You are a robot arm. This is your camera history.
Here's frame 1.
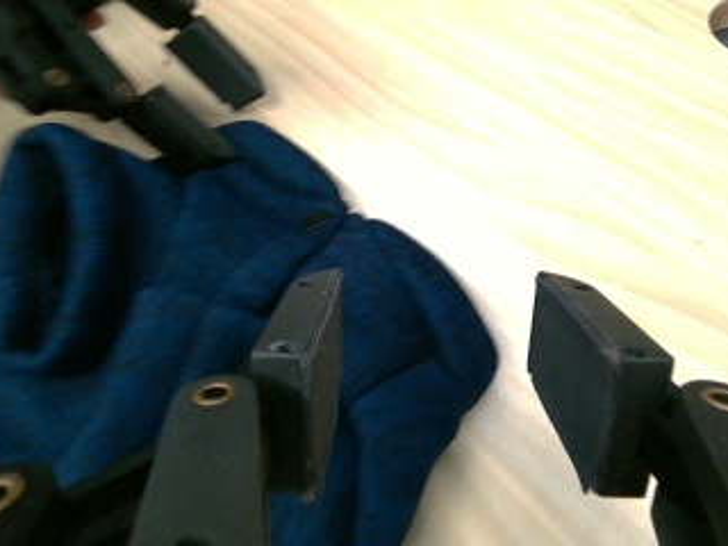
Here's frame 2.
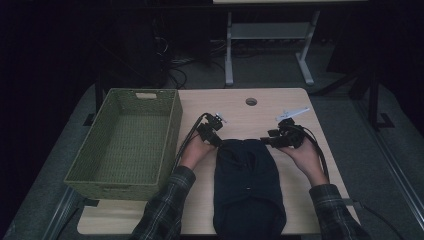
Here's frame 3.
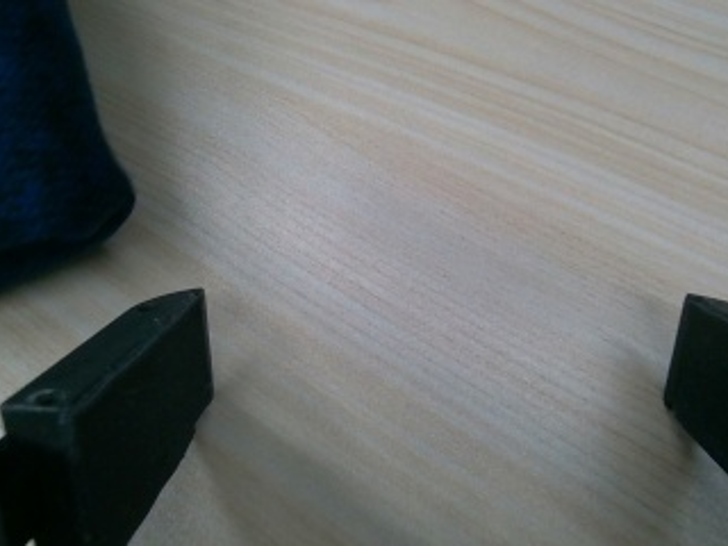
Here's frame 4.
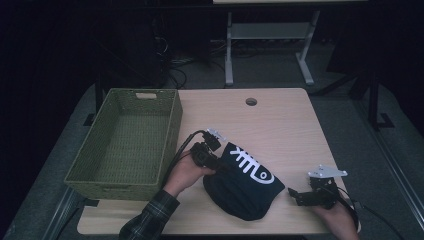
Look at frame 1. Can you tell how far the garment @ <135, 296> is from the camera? About 18.3 cm.
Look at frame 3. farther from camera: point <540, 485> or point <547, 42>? Point <547, 42>.
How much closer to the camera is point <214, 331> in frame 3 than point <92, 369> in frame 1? 7.0 cm.
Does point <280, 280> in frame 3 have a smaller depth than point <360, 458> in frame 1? Yes.
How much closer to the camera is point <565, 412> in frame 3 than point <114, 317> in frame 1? 8.4 cm.
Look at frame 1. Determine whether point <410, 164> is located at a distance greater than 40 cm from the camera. No.
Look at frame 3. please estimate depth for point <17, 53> About 11.2 cm.
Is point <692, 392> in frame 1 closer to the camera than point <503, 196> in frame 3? Yes.
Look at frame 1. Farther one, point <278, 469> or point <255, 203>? Point <255, 203>.
